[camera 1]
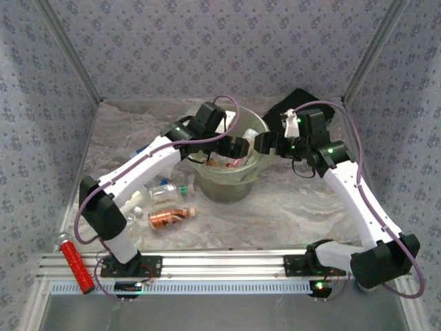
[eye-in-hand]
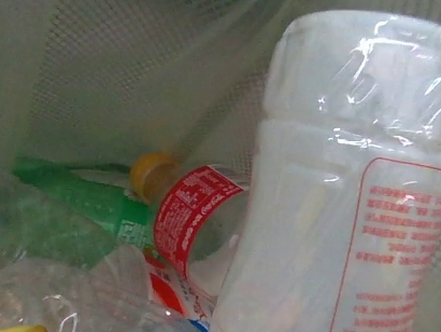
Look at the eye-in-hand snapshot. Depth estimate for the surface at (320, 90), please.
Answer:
about 86 mm
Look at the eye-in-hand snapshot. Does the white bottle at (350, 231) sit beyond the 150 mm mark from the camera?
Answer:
no
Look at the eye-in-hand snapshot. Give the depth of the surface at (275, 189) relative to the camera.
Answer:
about 91 mm
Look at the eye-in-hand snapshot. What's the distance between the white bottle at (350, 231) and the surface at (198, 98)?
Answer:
about 121 mm
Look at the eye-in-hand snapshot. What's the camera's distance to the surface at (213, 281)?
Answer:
about 185 mm
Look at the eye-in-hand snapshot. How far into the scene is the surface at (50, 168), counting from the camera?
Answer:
about 269 mm
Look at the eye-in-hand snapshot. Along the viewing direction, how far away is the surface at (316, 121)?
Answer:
about 86 mm
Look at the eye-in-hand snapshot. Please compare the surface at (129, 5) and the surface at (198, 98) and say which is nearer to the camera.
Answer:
the surface at (129, 5)
